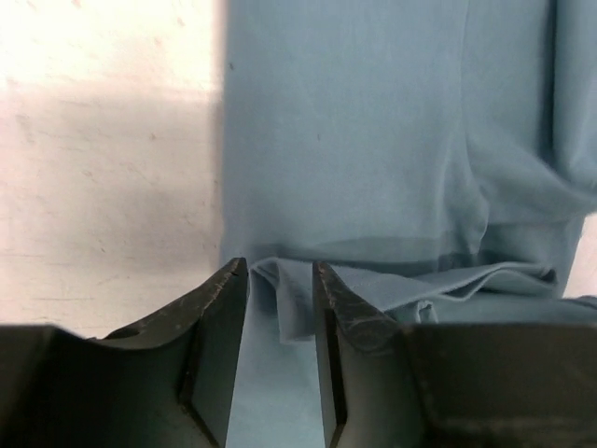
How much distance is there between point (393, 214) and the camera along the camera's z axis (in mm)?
194

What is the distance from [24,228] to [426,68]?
20.6 cm

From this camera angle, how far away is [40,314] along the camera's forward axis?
179 millimetres

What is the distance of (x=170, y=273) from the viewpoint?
18.6 cm

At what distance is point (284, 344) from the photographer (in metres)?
0.20

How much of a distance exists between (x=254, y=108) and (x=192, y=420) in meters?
0.13

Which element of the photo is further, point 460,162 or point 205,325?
point 460,162

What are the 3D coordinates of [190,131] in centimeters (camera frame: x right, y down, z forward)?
(-4.7, -4.5, 17.0)

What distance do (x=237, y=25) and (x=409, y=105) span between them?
0.297 feet

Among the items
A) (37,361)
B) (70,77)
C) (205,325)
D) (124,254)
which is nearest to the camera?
(37,361)

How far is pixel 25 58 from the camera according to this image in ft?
0.49

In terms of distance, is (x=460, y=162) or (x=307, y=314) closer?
(x=307, y=314)

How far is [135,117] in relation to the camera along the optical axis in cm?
16.4

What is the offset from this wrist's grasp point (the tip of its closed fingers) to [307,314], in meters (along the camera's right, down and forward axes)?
(0.013, 0.024, 0.024)

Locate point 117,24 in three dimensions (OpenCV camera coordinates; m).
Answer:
(-0.074, -0.086, 0.154)

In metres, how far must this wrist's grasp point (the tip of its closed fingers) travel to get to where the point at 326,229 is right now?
0.05

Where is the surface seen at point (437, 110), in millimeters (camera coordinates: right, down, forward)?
(74, -60, 186)

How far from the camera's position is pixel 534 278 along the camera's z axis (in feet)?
0.72

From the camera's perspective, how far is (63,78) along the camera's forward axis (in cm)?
15.5

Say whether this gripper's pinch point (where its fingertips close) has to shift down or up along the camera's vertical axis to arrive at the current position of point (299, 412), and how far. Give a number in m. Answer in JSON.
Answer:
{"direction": "down", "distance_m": 0.090}

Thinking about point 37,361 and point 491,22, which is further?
point 491,22

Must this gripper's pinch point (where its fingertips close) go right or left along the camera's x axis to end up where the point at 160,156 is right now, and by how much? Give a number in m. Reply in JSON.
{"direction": "left", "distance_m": 0.056}

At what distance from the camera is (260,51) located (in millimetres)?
164

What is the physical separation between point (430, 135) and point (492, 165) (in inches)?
1.61

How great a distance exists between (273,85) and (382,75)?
0.05 m

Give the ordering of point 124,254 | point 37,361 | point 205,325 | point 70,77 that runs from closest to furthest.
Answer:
1. point 37,361
2. point 205,325
3. point 70,77
4. point 124,254

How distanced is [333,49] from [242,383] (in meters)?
0.18
